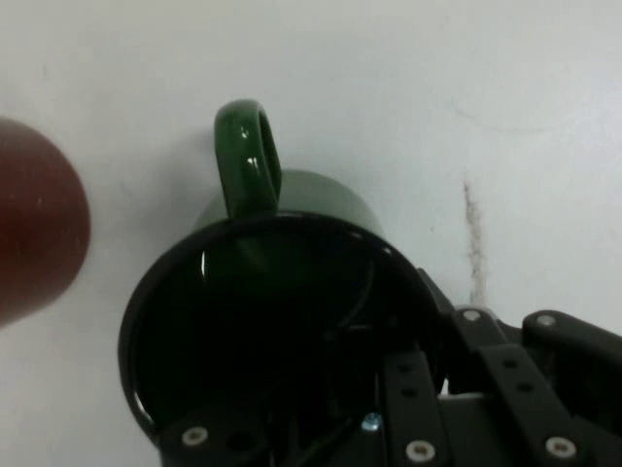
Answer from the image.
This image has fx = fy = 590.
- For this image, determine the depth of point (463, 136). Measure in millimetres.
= 256
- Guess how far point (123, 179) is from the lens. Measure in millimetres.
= 263
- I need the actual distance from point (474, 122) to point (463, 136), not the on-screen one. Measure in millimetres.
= 8
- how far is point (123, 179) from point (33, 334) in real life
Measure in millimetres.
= 85
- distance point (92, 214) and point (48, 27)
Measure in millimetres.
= 81
